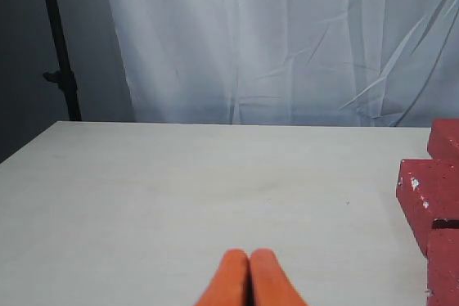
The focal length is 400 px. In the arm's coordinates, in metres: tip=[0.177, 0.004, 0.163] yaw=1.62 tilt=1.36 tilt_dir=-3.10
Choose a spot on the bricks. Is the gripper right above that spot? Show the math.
Bricks: at (450, 200)
Going straight down, the gripper lands: below the picture
Offset right in the picture ~ 0.200 m
Offset up in the picture ~ 0.232 m
Picture right, in the arm's axes = (cos(yaw), sin(yaw)) = (cos(1.62), sin(1.62)) = (-0.049, 0.999)
Picture up, in the arm's axes = (-sin(yaw), cos(yaw)) = (-0.999, -0.049)
Move = offset right * picture right + offset up * picture up = 0.200 * (-0.049, 0.999) + 0.232 * (-0.999, -0.049) = (-0.242, 0.188) m
Target = tip + move = (0.177, 0.004) + (-0.242, 0.188) = (-0.065, 0.192) m
Length of the move = sqrt((-0.242)**2 + 0.188**2) = 0.306 m
Lined up (within 0.02 m)? 0.306 >= 0.02, so no
